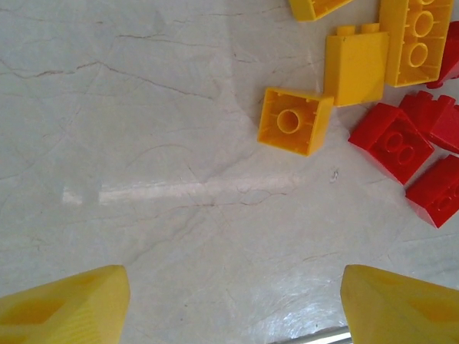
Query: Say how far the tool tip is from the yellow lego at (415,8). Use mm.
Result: 169 mm.
